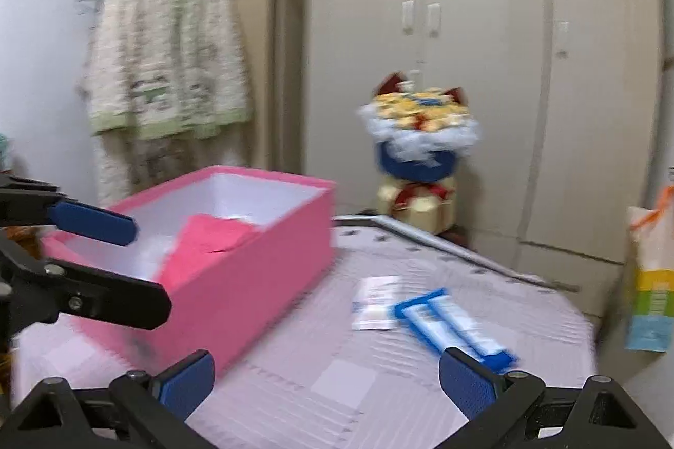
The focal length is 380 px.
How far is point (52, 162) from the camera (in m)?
1.284
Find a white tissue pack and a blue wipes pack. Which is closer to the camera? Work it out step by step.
White tissue pack: pixel (377, 303), depth ≈ 41.1 cm
Blue wipes pack: pixel (453, 326), depth ≈ 37.2 cm
Comparison: 37.2 < 41.1
Closer: blue wipes pack
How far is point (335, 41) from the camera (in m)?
0.991
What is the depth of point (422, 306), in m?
0.394
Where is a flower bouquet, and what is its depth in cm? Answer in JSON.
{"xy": [417, 148], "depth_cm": 77.0}
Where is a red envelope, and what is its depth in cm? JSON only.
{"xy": [209, 242], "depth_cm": 38.7}
